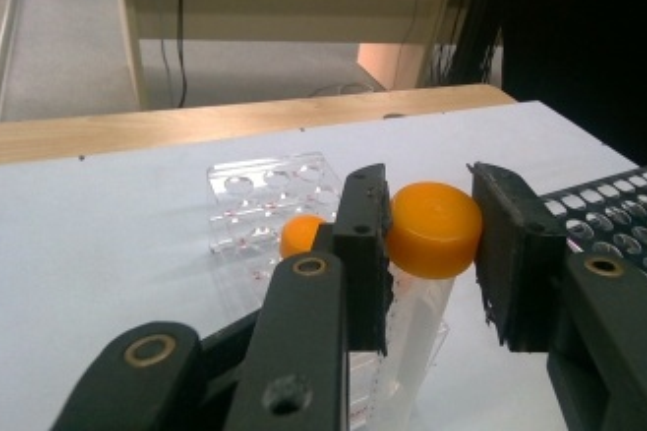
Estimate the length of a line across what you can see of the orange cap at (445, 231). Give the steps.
True span: about 1.9 cm
Endpoints: (395, 226), (479, 236)
Span in pixels = sqrt((479 - 395)^2 + (236 - 226)^2) = 85 px
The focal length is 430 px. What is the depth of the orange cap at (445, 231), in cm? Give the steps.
Distance = focal length * true span / span in pixels = 430 * 1.9 / 85 = 9.6 cm
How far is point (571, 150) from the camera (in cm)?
55.1
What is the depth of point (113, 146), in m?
0.400
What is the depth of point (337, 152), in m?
0.437
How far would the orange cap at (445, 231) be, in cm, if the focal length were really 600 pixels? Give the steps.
Distance = focal length * true span / span in pixels = 600 * 1.9 / 85 = 13.4 cm
